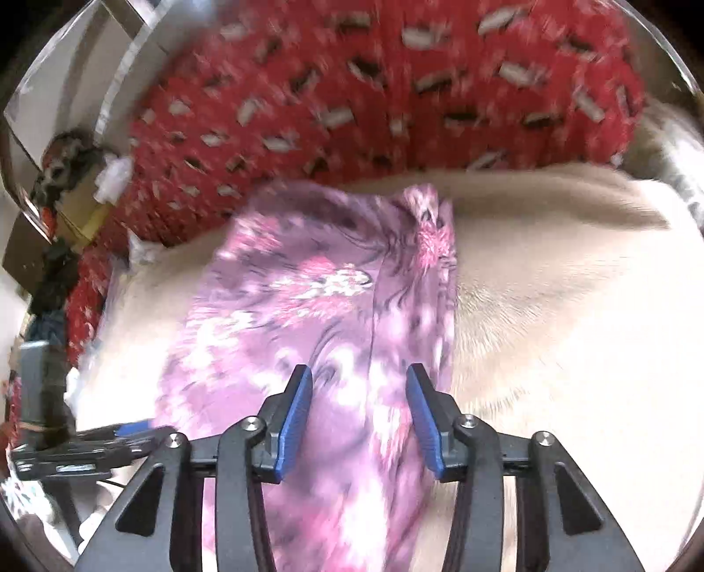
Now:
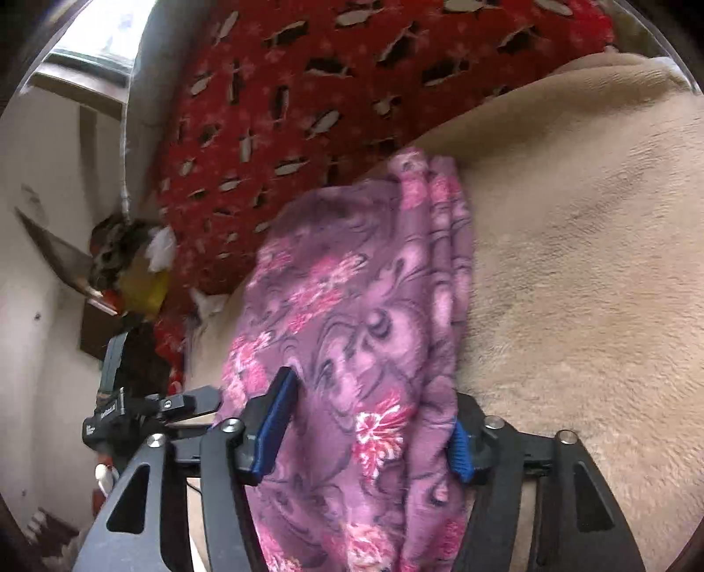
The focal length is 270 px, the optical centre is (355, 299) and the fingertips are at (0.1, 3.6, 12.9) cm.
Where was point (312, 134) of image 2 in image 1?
[318, 123]
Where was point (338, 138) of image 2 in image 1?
[339, 136]
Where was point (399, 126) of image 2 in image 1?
[401, 148]
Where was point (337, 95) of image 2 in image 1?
[360, 98]
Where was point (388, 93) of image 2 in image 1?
[407, 115]
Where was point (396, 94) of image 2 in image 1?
[412, 119]
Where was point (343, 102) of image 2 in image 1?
[362, 106]
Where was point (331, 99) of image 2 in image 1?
[353, 99]
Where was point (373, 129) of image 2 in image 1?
[375, 141]
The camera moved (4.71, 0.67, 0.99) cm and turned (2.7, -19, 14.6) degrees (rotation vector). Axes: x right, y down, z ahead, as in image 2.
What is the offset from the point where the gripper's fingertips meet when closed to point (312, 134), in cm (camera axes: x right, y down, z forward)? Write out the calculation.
In image 1: (318, 123)
Lens distortion: too large to triangulate
Depth ≈ 26.7 cm
Right of the camera ≈ -5.0 cm
Down from the camera ≈ -18.9 cm
Offset = (right, down, depth) - fingertips = (-5.0, -18.9, 26.7) - (0.1, 3.6, 12.9) = (-5.1, -22.5, 13.8) cm
Would the fingertips close on that exact spot? no
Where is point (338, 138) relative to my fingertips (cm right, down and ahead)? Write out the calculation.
In image 1: (339, 136)
Lens distortion: too large to triangulate
Depth ≈ 27.1 cm
Right of the camera ≈ -1.9 cm
Down from the camera ≈ -18.4 cm
Offset = (right, down, depth) - fingertips = (-1.9, -18.4, 27.1) - (0.1, 3.6, 12.9) = (-2.0, -22.0, 14.2) cm
Would the fingertips close on that exact spot? no
